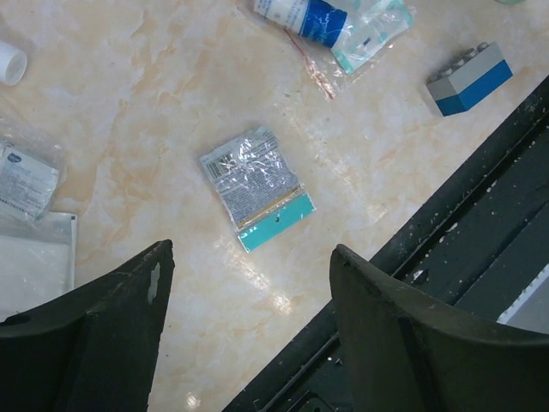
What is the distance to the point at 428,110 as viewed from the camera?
391 mm

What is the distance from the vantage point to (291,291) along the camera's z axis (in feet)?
1.189

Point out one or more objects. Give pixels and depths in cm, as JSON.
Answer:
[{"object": "teal strip", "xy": [276, 223], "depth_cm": 35.1}]

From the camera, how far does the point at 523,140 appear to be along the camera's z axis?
1.409 ft

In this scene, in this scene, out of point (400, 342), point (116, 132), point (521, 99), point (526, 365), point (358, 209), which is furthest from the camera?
point (521, 99)

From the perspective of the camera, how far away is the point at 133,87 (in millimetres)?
312

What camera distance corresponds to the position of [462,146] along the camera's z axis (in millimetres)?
404

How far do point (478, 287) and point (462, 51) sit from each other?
0.822ft

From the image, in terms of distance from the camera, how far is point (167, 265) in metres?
0.136

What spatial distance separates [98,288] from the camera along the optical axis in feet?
0.300

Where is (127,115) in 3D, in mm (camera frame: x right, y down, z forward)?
(-128, -78, 312)

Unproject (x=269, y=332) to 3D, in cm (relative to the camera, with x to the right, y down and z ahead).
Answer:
(-0.5, 12.2, 35.9)

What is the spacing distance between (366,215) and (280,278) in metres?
0.108

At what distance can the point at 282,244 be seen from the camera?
35.7cm

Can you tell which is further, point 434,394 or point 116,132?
point 116,132

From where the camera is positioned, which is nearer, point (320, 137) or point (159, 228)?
point (159, 228)

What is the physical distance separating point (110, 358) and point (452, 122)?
406 mm

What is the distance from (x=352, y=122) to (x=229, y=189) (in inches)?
5.49
